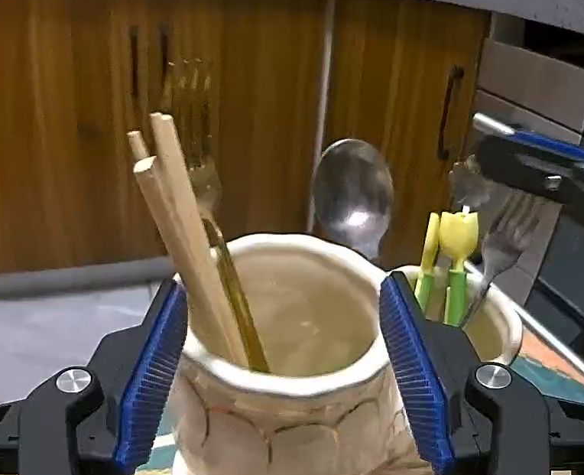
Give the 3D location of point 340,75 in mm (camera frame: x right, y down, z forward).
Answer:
(107, -351, 981)

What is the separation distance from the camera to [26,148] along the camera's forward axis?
2.823ft

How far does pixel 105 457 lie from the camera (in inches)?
2.70

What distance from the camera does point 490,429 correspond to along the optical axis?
0.244ft

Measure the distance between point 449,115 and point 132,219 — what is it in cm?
73.1

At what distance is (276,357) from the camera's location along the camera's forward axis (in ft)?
0.699

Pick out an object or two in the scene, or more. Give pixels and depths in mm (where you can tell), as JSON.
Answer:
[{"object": "gold fork", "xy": [202, 157]}, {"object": "cream ceramic jar", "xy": [286, 440], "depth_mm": 147}]

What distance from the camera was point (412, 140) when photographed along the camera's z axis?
2.586ft

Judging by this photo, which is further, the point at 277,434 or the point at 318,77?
the point at 318,77

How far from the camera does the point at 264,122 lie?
1048 mm

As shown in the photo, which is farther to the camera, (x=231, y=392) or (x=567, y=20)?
(x=567, y=20)

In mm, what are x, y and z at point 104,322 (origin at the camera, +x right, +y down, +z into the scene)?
(-441, 211, 1047)

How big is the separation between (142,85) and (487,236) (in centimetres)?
83.3

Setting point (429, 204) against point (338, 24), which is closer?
point (429, 204)

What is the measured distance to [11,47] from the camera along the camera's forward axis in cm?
74.4

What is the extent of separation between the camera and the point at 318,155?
114.8cm

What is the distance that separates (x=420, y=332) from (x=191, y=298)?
0.094m

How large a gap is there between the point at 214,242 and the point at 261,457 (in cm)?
8.3
